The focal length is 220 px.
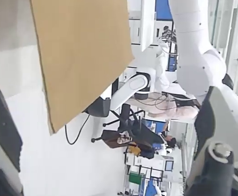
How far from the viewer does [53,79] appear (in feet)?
0.496

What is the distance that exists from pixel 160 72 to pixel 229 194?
6.396 feet

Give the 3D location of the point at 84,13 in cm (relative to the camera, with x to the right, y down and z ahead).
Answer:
(-3.3, -8.4, 20.7)

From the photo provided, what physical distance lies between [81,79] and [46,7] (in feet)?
0.242

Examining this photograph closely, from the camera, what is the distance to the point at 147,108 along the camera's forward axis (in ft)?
7.119

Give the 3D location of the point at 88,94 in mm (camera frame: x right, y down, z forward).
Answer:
(-30, -4, 213)

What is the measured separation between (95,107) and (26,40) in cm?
154.6

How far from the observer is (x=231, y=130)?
3.92 inches

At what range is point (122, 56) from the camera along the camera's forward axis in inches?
13.75

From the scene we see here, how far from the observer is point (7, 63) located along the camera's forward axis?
0.341 meters

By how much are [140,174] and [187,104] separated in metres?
3.146

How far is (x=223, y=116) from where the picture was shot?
0.106 meters

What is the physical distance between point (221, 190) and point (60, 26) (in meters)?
0.145

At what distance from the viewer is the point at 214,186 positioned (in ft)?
0.247

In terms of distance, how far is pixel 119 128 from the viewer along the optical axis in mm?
2675

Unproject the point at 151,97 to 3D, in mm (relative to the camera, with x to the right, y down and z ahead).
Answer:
(319, -9, 2148)

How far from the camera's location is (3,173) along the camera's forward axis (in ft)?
0.250
